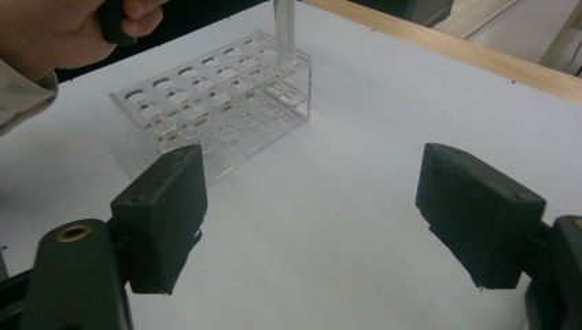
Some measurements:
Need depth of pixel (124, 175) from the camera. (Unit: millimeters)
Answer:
274 millimetres
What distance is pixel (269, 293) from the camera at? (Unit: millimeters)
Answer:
204 millimetres
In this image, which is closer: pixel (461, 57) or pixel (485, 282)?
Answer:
pixel (485, 282)
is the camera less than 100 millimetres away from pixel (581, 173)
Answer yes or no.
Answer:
no
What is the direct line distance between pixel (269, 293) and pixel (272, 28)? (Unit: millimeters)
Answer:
395 millimetres
